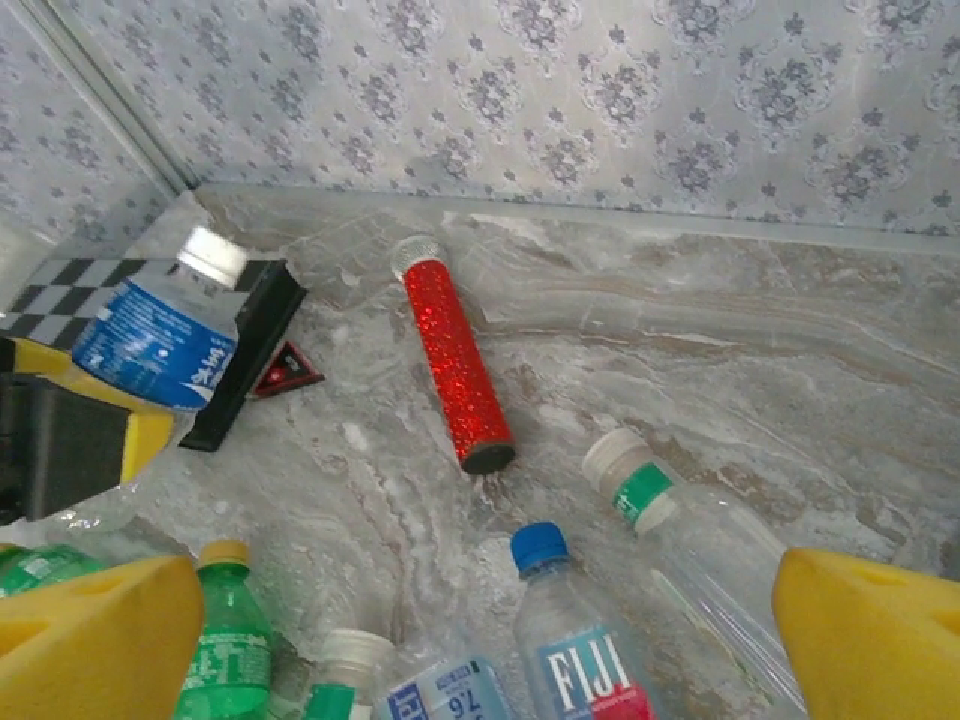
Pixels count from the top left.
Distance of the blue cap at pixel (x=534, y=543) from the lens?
322 millimeters.
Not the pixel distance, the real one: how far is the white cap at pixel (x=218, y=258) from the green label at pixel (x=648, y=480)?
259 millimeters.
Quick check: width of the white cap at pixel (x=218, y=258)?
22 millimeters.
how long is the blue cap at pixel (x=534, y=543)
30 millimeters.
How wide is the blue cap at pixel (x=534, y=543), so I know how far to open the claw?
19 millimeters.
